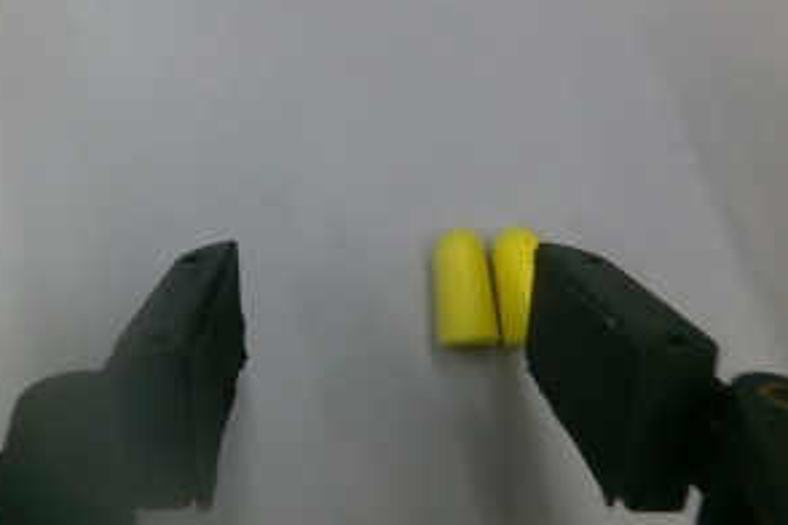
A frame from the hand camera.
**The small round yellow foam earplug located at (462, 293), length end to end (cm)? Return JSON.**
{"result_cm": 2.5}

